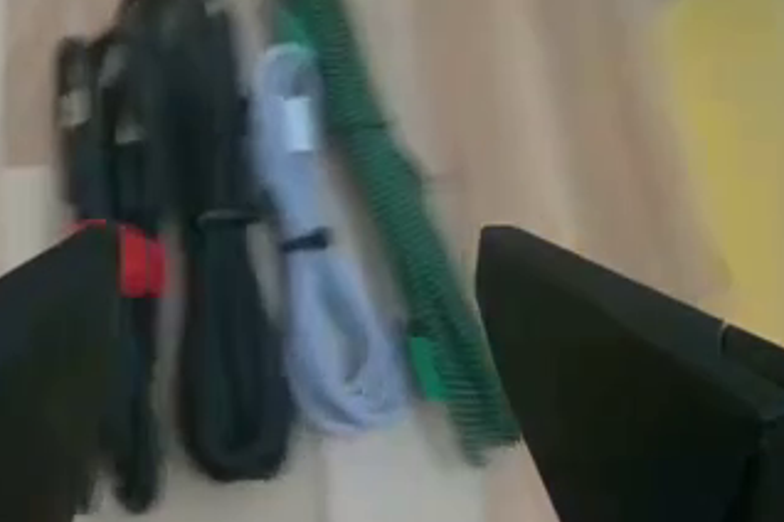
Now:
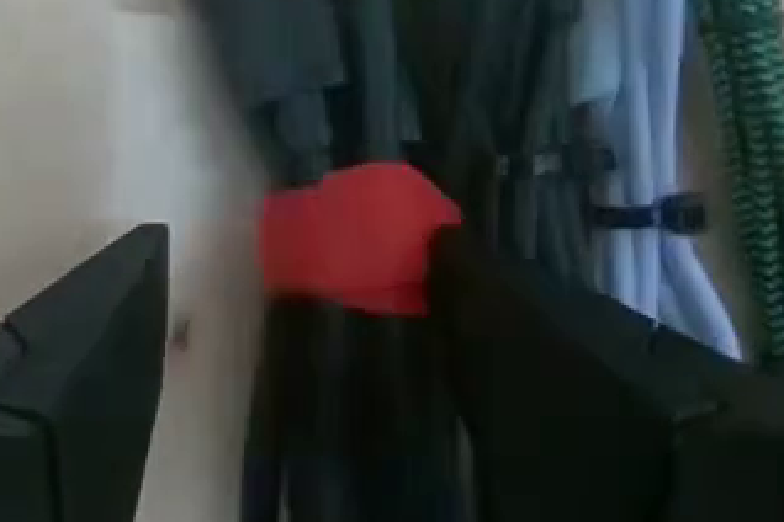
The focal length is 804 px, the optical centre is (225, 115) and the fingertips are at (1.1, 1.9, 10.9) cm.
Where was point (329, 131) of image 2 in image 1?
[96, 204]
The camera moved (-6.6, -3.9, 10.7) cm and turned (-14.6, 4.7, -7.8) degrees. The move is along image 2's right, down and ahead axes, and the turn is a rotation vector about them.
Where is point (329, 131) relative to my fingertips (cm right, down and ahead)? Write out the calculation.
Same point in image 1: (96, 204)
Lens distortion: small
Without the rotation = (96, 204) rotated by (14.6, -4.7, 7.8) degrees = (29, -25)
Shift in x = 29 - 329 = -300 px
Pixels from centre = 29 - 225 = -196 px
Depth = (focal length * move right - pixels from centre * move ahead) / shift = (804 * (-6.6) - (-196) * 10.7) / (-300) = (-5306.4 - (-2097.2)) / (-300) = -3209.2 / (-300) = 10.7 cm
Right of the camera = (x - centre x) * depth / focal length = (329 - 225) * 10.7 / 804 = 1.4 cm
Down from the camera = (y - centre y) * depth / focal length = (131 - 115) * 10.7 / 804 = 0.2 cm
From the fingertips = (right, down, depth) - fingertips = (1.4, 0.2, 10.7) - (1.1, 1.9, 10.9) = (0.3, -1.7, -0.2) cm
Between the fingers? maybe
